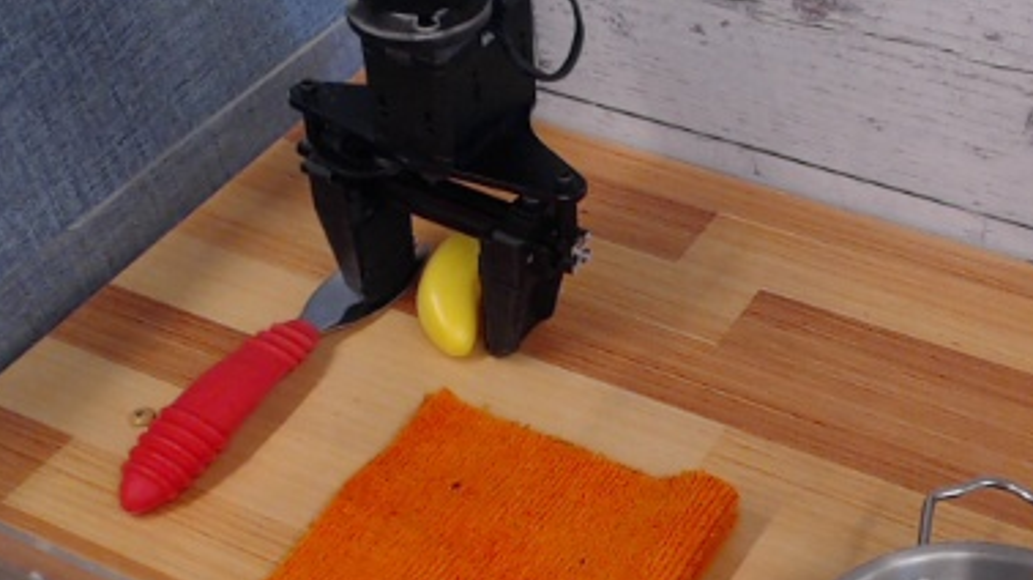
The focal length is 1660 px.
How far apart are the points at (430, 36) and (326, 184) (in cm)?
7.9
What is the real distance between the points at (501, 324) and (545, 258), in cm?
2.8
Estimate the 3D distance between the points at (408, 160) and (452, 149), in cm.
1.6
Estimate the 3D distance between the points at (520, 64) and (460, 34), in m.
0.043
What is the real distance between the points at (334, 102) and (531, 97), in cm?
6.0
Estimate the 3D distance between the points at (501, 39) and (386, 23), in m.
0.039
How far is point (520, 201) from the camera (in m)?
0.492
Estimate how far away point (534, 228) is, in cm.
48.8
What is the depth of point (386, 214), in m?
0.533
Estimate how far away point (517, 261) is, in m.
0.488
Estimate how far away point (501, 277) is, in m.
0.495
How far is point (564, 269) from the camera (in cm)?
49.4
